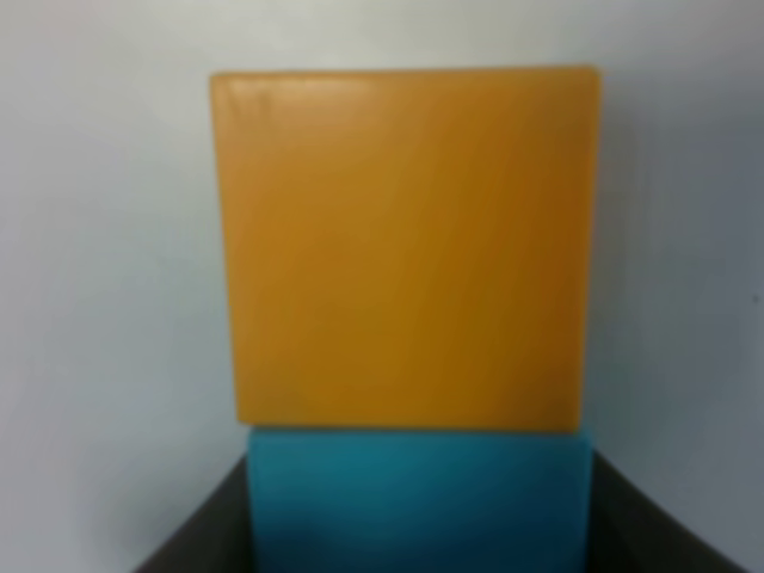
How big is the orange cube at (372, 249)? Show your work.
True size ≈ 4.2 cm
Endpoints: (226, 249), (587, 249)
Size in the image = 587 − 226 = 361 px
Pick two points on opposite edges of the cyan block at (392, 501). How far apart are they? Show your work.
True size ≈ 4.3 cm
Endpoints: (252, 501), (587, 501)
Size in the image = 587 − 252 = 335 px
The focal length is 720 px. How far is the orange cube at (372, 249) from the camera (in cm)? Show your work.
Depth = focal length × true size ÷ size in the image = 720 × 4.2 ÷ 361 = 8.4 cm
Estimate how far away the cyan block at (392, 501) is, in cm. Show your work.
Depth = focal length × true size ÷ size in the image = 720 × 4.3 ÷ 335 = 9.2 cm
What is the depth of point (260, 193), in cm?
8.3
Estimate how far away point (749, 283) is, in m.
0.116
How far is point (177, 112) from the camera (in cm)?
11.5
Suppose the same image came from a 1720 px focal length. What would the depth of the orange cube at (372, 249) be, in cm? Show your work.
Depth = focal length × true size ÷ size in the image = 1720 × 4.2 ÷ 361 = 20.0 cm
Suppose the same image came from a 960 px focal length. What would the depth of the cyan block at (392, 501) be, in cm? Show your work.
Depth = focal length × true size ÷ size in the image = 960 × 4.3 ÷ 335 = 12.3 cm
